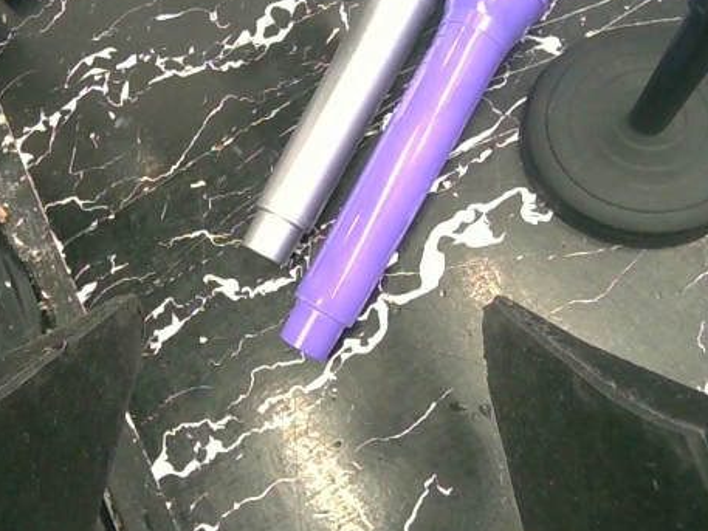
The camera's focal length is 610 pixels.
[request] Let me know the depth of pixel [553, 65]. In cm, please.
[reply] 31 cm
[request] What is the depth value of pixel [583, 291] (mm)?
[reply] 288 mm
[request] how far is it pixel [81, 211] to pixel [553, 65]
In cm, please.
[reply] 27 cm
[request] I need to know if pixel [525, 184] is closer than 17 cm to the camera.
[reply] no
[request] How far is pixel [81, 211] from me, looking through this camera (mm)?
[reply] 344 mm
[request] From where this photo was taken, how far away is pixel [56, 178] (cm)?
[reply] 35 cm
